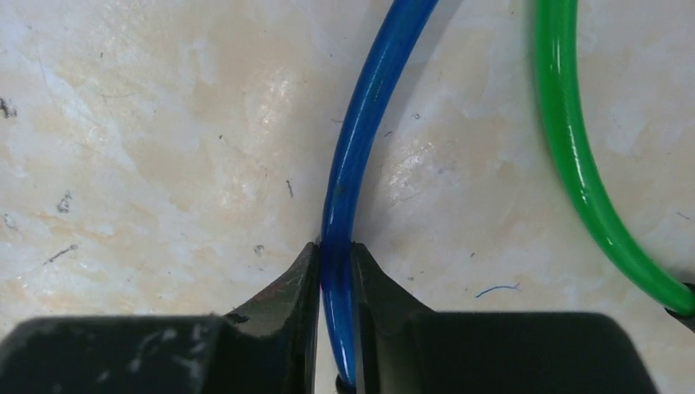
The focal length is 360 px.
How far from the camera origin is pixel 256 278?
0.157 metres

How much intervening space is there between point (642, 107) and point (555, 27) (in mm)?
53

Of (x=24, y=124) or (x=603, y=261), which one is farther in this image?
(x=603, y=261)

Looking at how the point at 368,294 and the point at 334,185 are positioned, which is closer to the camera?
the point at 368,294

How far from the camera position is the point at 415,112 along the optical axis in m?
0.132

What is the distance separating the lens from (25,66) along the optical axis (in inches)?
4.81

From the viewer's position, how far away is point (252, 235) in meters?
0.149

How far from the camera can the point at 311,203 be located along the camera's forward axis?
14.4cm

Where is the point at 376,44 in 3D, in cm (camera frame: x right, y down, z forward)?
(1.0, -5.2, 11.8)

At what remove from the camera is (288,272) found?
10.6cm

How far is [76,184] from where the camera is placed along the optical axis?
13.8cm

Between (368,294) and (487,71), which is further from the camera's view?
(487,71)

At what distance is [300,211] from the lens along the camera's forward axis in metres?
0.146

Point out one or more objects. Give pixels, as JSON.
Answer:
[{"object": "blue cable", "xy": [361, 123]}]

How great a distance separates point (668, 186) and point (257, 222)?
0.566ft

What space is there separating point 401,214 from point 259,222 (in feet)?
0.193

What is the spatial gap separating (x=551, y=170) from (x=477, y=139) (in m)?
0.034

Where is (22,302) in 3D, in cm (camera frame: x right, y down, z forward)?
(-14.6, 4.6, 15.7)
